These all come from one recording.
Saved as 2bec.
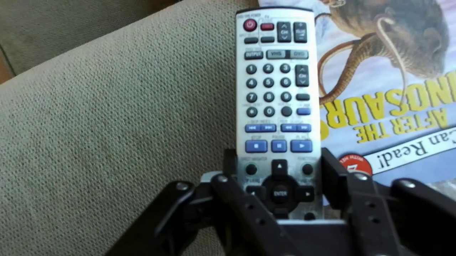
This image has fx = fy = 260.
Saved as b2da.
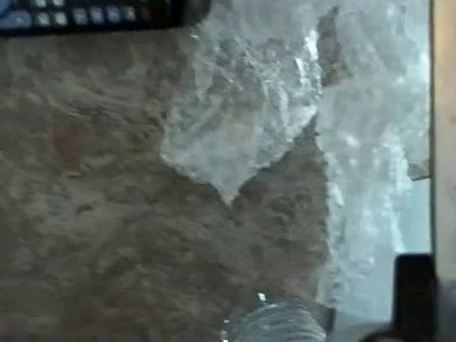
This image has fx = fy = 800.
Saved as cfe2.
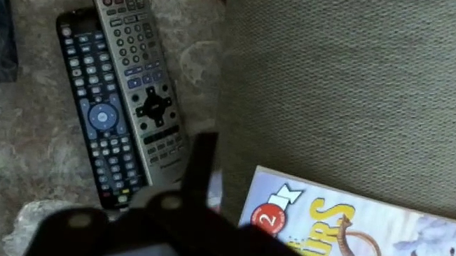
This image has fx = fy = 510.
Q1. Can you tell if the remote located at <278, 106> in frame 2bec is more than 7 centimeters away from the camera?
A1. yes

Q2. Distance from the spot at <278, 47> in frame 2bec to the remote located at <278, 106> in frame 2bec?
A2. about 3.8 centimeters

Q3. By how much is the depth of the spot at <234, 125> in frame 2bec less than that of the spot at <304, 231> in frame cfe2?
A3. 18.7 centimeters

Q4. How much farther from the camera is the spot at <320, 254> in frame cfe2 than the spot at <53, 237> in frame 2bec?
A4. 19.3 centimeters

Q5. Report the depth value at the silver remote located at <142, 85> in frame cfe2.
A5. about 49.3 centimeters

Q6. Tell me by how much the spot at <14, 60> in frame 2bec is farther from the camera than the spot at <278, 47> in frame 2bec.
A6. about 31.6 centimeters

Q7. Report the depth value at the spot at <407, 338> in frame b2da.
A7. about 12.2 centimeters

